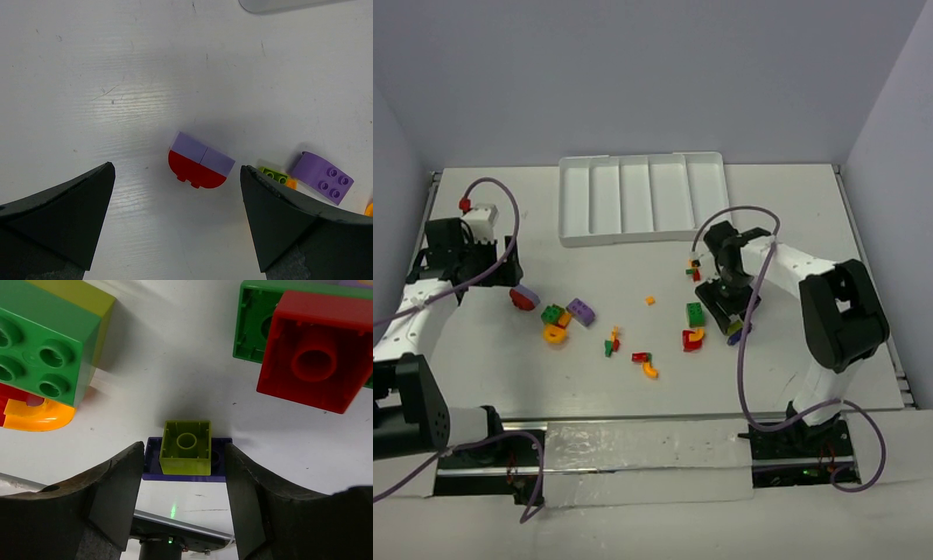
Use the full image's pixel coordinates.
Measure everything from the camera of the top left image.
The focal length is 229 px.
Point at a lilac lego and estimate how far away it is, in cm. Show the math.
Location: (321, 176)
Edges: (313, 188), (330, 162)
Size in the image = √((330 - 313)² + (188 - 162)²) = 31 px
Real size ≈ 3.2 cm
Distance = focal length · real size / size in the image = 229 · 3.2 / 31 = 23.6 cm
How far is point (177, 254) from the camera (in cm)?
26.4
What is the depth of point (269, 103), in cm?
25.9
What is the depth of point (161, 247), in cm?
26.2
